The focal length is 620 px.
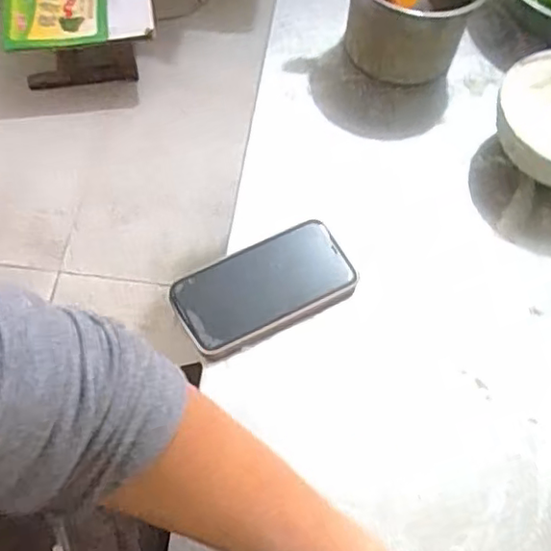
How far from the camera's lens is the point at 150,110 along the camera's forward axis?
1.67 metres

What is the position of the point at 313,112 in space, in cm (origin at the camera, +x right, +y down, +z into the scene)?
(3.9, -16.6, 65.0)

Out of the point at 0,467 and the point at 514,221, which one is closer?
the point at 0,467

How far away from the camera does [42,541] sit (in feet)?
1.24

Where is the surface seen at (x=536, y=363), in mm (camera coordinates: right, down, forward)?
(213, 73, 511)

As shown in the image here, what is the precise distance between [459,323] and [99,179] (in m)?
1.37

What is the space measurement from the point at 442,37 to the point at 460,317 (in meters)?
0.28

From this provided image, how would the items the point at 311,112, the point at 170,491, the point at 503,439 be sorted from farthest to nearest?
the point at 311,112
the point at 503,439
the point at 170,491

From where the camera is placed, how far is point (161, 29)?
1.83 metres

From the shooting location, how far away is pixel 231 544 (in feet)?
1.13

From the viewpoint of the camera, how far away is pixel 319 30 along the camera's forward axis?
2.251 feet

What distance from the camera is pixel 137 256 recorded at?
5.095 ft

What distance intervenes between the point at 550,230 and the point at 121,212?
42.92 inches

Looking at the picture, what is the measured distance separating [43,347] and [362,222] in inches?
14.81

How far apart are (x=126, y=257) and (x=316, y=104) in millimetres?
998

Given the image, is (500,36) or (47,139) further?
(47,139)

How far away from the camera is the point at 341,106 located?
65.2cm

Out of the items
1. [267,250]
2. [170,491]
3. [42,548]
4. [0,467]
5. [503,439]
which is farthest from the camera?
[267,250]

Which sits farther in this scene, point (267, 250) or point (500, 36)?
point (500, 36)

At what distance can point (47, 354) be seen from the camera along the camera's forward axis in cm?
25.5

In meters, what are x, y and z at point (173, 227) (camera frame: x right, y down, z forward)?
(-0.247, -0.115, 1.518)

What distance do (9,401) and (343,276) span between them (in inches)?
13.00

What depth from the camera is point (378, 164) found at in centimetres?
61.5
